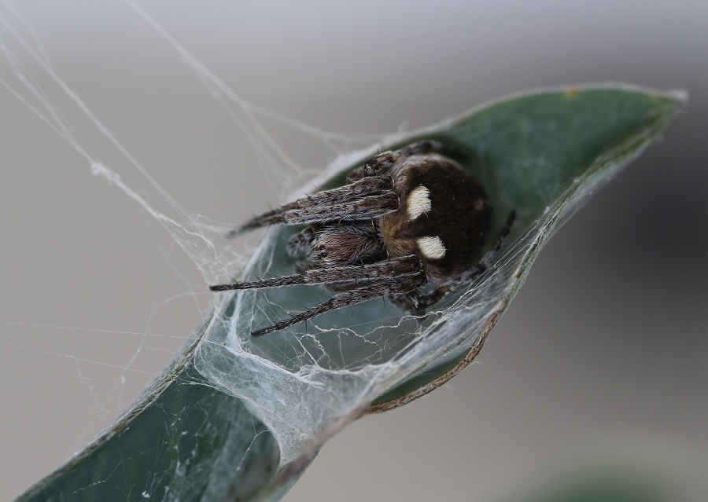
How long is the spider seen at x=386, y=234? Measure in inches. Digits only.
0.5
